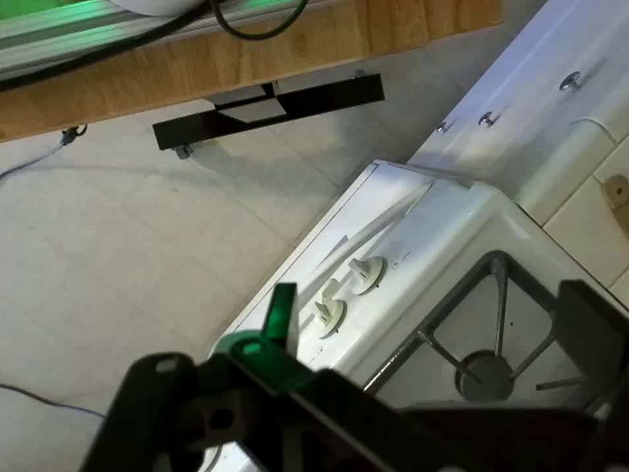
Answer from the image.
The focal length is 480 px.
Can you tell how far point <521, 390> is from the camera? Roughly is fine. ~0.56 m
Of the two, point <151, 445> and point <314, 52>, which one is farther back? point <314, 52>
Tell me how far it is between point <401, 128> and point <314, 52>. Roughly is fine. ~0.88 m
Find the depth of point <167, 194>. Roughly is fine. ~1.42 m
